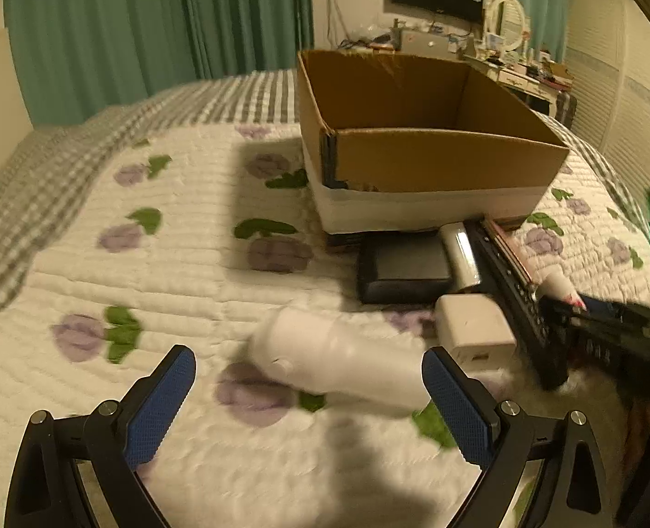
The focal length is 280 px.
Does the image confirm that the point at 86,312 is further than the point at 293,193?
No

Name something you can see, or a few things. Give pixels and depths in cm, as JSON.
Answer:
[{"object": "cardboard box", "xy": [434, 156], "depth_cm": 15.1}, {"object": "black case", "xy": [404, 271], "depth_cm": 19.2}, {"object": "blurred white bottle", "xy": [342, 359], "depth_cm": 13.3}, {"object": "white bar", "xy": [460, 253], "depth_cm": 20.0}, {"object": "white cube", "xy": [476, 331], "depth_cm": 15.9}]

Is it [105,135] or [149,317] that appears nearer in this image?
[149,317]

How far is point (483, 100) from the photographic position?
257 mm

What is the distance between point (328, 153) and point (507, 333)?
15.7cm

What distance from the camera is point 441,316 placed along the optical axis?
18.1 cm

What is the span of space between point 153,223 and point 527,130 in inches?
14.42

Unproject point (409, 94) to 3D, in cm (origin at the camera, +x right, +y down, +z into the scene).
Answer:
(10.5, -20.5, 28.8)

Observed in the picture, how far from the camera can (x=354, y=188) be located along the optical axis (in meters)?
0.17

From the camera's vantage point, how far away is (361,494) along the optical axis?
0.10 meters

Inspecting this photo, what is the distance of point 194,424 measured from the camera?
128 millimetres

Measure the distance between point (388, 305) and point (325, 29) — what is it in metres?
2.17

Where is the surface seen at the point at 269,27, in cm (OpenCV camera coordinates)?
(-36.8, -173.6, 151.2)

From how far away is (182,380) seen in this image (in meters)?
0.09

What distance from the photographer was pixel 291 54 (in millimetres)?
1698

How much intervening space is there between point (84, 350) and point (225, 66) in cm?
231.1

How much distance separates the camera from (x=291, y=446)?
12.2 cm

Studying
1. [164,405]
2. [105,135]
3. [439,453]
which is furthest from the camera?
[105,135]
